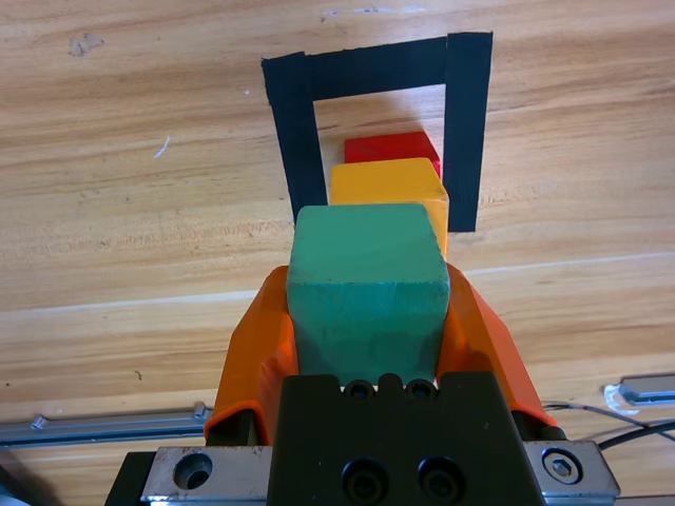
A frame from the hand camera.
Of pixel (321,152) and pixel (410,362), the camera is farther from pixel (321,152).
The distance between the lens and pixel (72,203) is 226 millimetres.
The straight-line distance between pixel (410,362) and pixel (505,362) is 31 millimetres.
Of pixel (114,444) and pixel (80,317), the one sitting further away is pixel (114,444).
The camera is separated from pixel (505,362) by 94 millimetres.
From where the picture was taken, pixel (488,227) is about 235 millimetres away.
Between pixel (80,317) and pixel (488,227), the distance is 267 millimetres.
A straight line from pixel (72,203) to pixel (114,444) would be 239 millimetres long.
